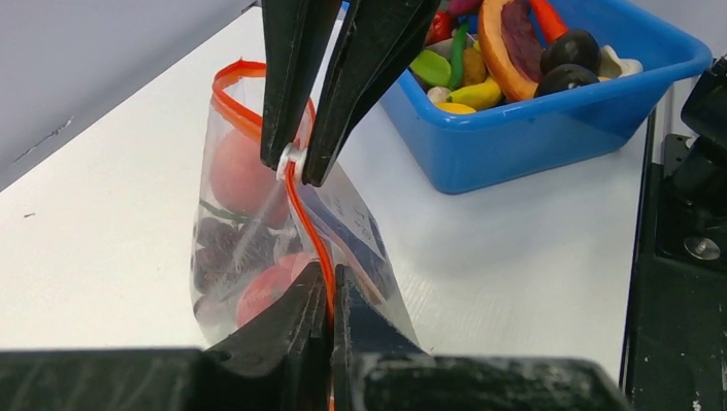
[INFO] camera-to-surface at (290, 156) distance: 17.0 cm.
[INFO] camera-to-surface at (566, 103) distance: 41.8 cm.
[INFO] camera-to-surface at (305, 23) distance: 14.2 cm.
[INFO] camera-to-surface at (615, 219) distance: 47.6 cm.
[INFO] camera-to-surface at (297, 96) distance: 15.7 cm.
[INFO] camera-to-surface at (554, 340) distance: 38.5 cm.
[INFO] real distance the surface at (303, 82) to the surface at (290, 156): 2.8 cm.
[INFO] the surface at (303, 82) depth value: 15.7 cm.
